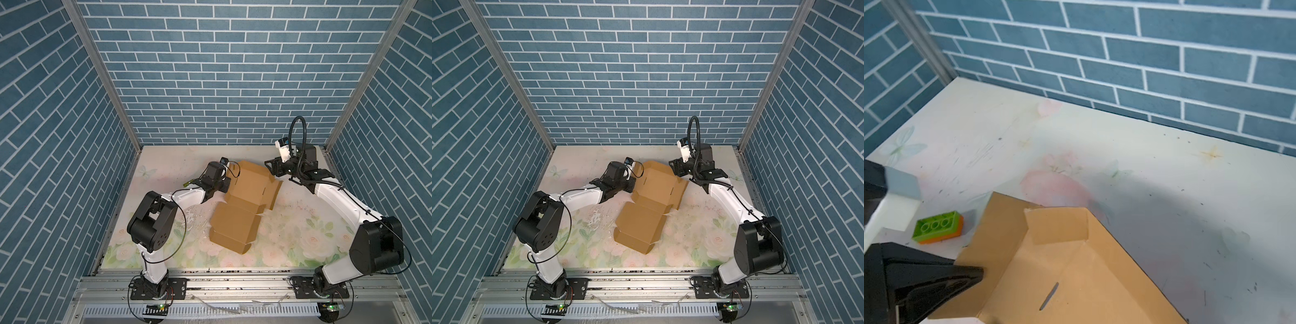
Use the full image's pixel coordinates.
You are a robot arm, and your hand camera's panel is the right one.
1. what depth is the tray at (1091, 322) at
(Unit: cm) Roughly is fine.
25 centimeters, roughly.
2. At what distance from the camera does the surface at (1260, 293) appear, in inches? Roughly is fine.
11 inches from the camera.
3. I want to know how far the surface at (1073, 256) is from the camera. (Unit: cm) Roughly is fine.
About 28 centimeters.
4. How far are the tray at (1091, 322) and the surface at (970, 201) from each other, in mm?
Approximately 324 millimeters.
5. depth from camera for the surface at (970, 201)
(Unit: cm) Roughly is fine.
Around 50 centimeters.
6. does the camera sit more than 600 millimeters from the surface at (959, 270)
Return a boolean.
False
